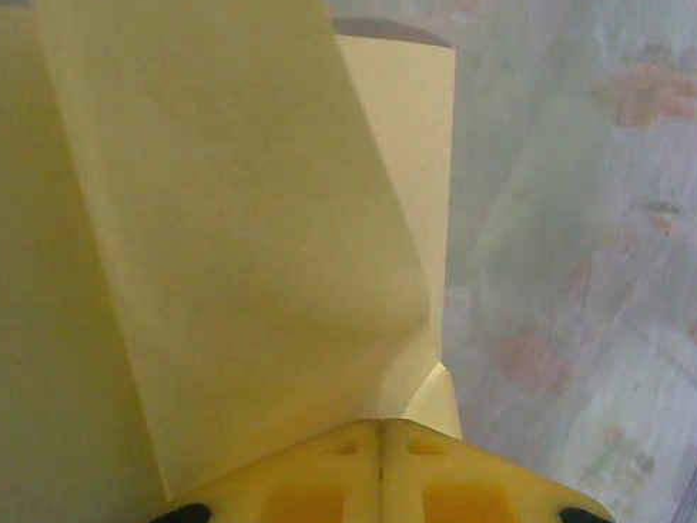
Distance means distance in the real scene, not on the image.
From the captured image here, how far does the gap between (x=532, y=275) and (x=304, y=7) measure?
0.097m

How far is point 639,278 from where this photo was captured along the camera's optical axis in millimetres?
221

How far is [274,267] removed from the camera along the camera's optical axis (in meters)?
0.071

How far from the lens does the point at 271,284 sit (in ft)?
0.235

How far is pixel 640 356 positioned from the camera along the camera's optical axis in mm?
251

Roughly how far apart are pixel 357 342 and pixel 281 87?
40mm

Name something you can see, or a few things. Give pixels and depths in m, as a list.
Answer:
- paper [234,225]: 0.065 m

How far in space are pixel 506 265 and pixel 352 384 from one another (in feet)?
0.185

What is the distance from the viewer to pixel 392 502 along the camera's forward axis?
6.6 cm

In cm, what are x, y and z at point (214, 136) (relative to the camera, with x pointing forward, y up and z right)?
(6.1, 1.4, -1.4)

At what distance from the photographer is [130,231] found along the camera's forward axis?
0.189 feet

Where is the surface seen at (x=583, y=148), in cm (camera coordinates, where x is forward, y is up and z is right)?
(14.9, 3.1, 6.5)

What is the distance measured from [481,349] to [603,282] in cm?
8.3

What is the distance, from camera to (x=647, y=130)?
7.55 inches

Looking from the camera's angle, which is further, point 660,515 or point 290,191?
point 660,515

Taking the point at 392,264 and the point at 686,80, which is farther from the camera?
the point at 686,80

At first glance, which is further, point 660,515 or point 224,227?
point 660,515

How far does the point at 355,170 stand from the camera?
0.078 meters
